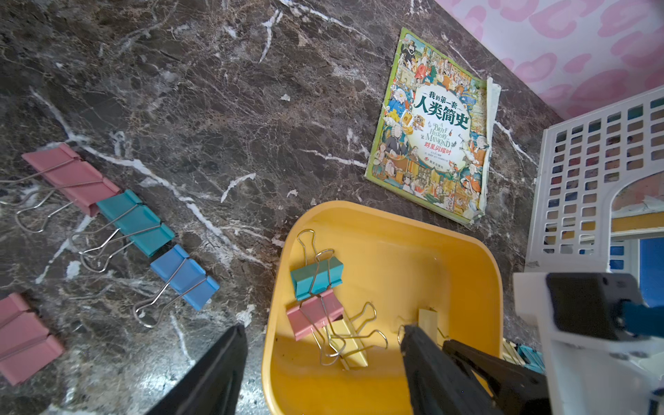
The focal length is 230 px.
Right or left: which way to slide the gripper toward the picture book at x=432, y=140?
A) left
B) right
B) right
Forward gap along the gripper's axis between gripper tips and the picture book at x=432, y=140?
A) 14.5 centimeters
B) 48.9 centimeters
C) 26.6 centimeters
C) 26.6 centimeters
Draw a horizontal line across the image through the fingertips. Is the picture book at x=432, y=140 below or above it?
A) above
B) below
A) above
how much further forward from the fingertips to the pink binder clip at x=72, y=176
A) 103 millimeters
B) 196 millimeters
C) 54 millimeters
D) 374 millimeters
A) 103 millimeters
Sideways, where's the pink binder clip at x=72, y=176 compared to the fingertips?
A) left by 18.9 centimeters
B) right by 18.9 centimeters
A) left by 18.9 centimeters
